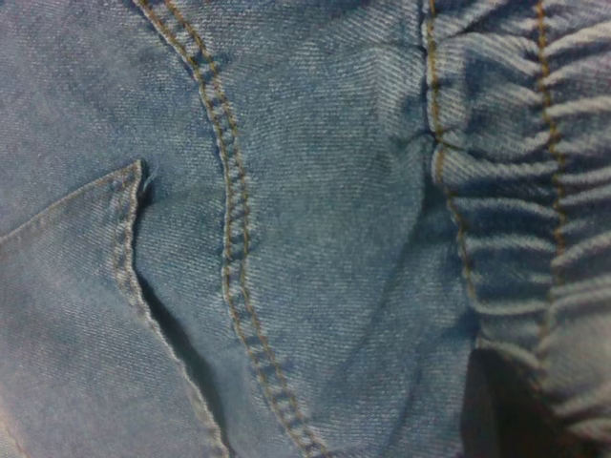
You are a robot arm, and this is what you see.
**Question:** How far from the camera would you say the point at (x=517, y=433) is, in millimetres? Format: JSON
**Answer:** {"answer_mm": 92}

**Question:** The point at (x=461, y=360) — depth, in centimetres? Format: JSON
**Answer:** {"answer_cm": 12.8}

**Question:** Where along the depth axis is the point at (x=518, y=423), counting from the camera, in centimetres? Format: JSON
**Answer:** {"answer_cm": 9.5}

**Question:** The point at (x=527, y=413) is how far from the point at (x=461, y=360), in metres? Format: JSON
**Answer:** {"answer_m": 0.031}

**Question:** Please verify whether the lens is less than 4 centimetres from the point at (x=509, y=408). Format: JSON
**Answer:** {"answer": false}

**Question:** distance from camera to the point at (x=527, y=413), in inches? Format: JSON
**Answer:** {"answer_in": 3.9}

